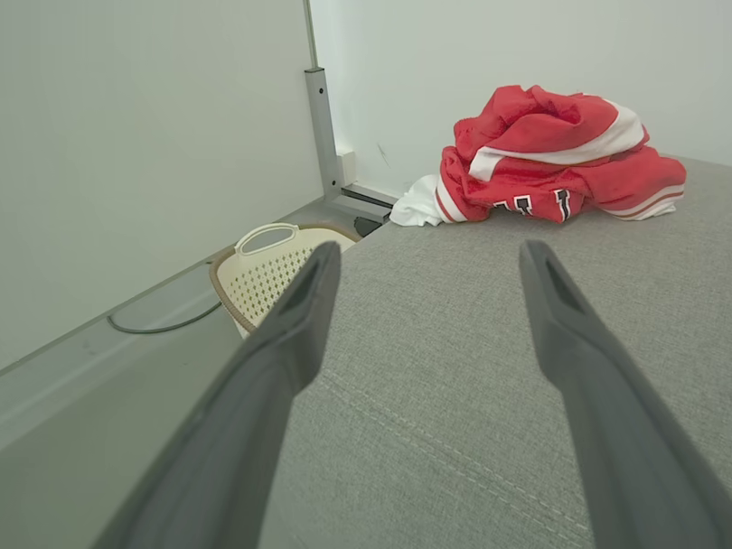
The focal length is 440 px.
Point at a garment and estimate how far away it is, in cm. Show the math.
Location: (550, 157)
Edge pixels: (535, 86), (538, 217)
Apparent size = √((538 − 535)² + (217 − 86)²) = 131 px
Real size ≈ 10.8 cm
Distance = focal length × real size / apparent size = 440 × 10.8 / 131 = 36.3 cm
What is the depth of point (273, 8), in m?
0.851
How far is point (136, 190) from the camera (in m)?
0.740
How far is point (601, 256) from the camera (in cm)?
34.6
